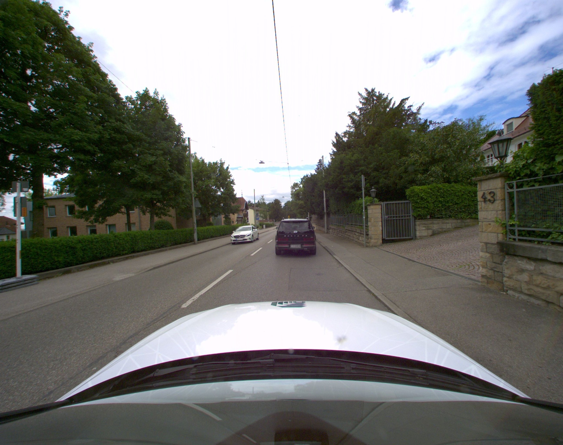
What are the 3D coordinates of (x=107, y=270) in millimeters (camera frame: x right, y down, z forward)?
(-6921, 1891, 8178)

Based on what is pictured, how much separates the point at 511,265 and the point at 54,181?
2668 centimetres

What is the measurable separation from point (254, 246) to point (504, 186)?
12.2m

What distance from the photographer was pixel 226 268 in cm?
716

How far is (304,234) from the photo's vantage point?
8.86m

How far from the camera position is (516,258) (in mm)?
3466

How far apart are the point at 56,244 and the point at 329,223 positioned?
20.7 m

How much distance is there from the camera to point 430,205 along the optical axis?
391 inches

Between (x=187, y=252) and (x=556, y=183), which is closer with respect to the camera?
(x=556, y=183)

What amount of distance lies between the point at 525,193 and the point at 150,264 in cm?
1149

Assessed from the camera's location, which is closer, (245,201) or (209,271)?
(209,271)

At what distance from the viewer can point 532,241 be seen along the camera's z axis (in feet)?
10.9

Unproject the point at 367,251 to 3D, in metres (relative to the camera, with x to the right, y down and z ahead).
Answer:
(3.59, 1.29, 9.24)

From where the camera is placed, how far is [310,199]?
2826 cm

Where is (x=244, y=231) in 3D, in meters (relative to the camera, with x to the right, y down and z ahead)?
(-3.41, 0.87, 17.72)

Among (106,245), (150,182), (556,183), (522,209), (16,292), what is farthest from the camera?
(150,182)

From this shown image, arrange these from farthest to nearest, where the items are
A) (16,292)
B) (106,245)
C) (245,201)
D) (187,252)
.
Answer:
(245,201)
(187,252)
(106,245)
(16,292)

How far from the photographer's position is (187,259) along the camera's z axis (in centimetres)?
1043

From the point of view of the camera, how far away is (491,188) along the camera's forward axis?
154 inches

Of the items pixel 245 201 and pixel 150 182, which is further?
pixel 245 201

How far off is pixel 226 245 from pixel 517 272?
15337 mm

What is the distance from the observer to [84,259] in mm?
8902

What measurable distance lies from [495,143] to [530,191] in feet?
3.57
